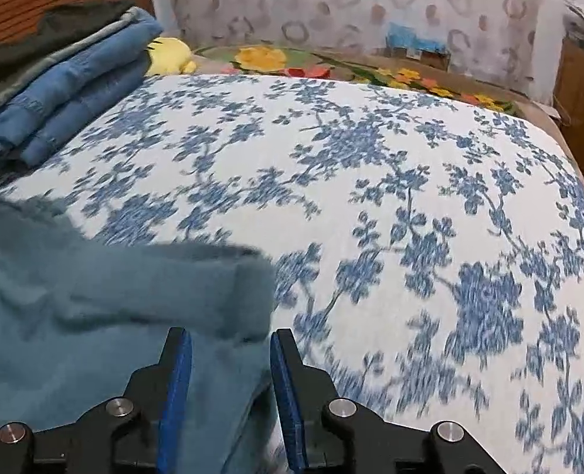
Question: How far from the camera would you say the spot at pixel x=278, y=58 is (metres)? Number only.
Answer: 1.244

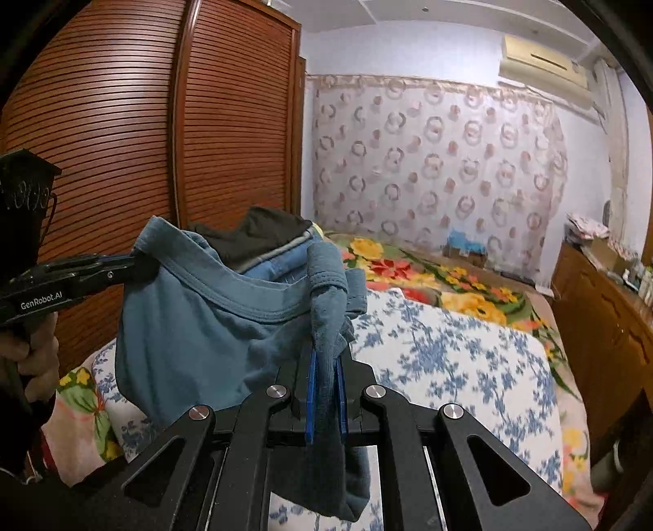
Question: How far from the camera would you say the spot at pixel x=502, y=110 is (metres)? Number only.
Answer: 1.249

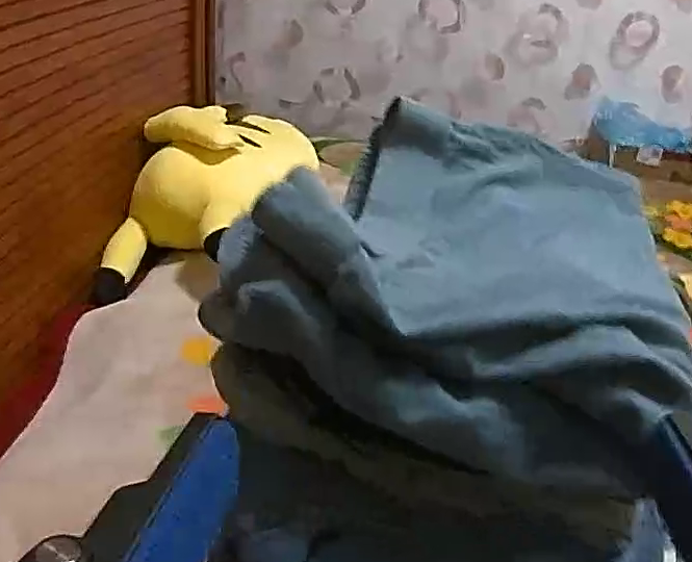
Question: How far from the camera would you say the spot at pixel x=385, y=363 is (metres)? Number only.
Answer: 0.169

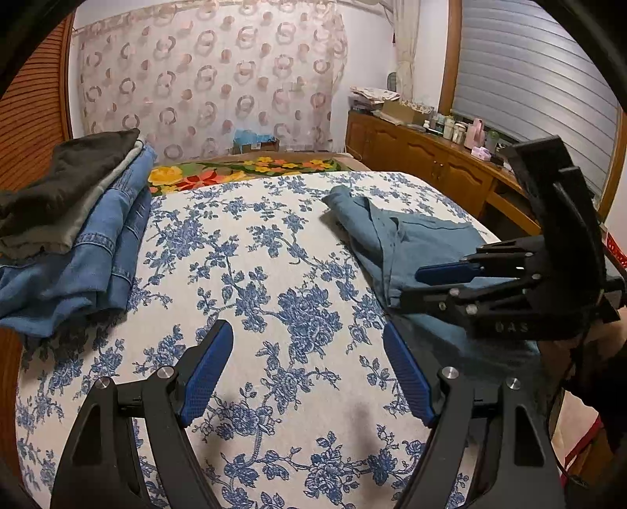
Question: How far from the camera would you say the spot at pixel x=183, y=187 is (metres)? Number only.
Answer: 0.940

